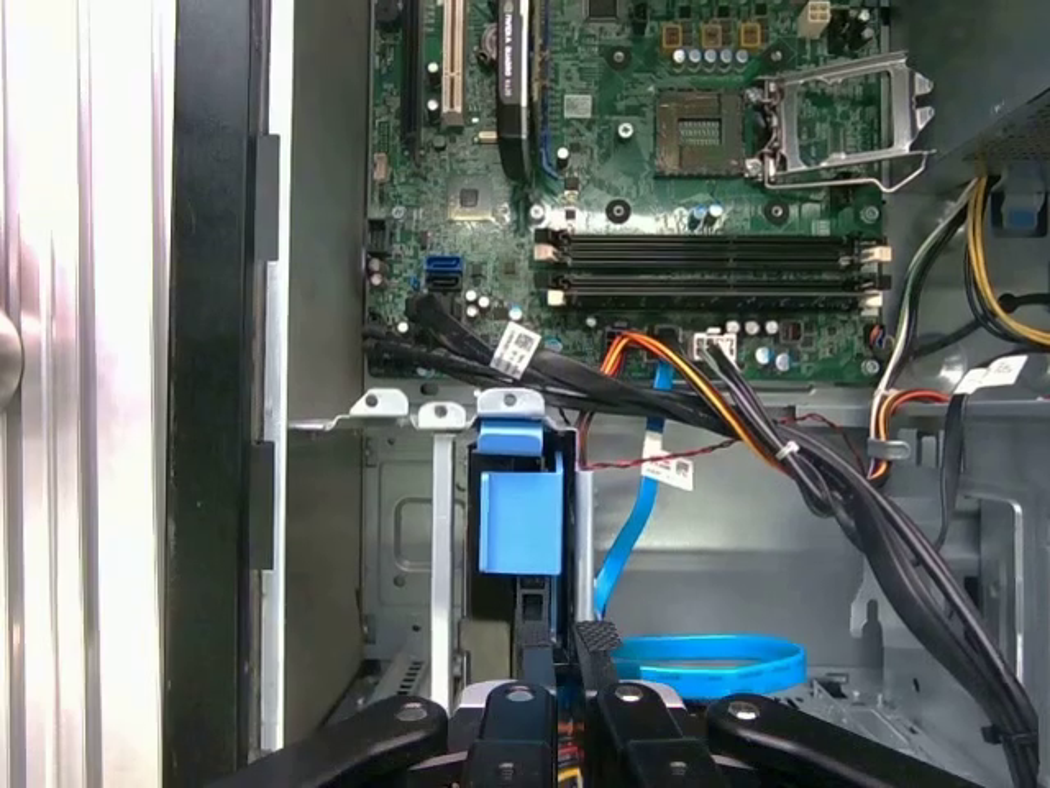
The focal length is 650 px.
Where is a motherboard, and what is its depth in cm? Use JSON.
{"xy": [584, 181], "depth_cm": 31.5}
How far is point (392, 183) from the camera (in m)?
0.317
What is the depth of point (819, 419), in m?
0.312
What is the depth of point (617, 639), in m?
0.151
